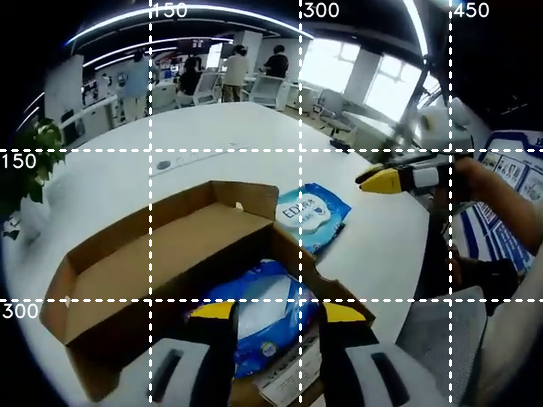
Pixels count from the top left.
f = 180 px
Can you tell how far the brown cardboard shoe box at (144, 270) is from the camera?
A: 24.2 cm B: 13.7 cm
B: 13.7 cm
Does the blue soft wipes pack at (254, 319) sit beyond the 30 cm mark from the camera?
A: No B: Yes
A: No
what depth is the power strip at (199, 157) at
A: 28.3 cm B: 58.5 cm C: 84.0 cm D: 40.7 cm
D: 40.7 cm
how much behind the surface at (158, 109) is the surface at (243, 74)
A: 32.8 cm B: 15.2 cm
A: 32.8 cm
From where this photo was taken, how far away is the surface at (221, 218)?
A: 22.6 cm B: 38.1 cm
A: 22.6 cm
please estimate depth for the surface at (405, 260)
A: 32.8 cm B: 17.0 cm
A: 32.8 cm
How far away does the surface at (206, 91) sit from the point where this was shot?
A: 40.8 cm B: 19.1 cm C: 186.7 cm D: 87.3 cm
C: 186.7 cm
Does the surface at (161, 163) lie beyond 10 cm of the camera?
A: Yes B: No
A: Yes
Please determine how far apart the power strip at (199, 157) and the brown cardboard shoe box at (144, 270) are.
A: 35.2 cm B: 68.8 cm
A: 35.2 cm
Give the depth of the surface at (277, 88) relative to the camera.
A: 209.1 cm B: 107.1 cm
A: 209.1 cm
